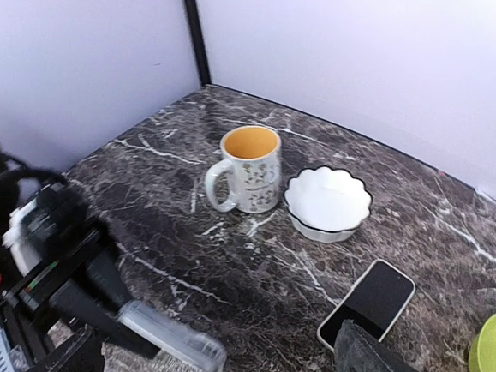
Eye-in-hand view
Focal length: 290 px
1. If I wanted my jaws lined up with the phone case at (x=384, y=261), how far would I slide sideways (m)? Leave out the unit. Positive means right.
+0.235
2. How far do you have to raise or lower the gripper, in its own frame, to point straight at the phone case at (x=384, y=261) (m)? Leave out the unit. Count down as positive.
+0.154
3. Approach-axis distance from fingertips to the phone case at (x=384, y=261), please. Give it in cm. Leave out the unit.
23.2
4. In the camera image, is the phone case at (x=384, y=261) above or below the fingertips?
above
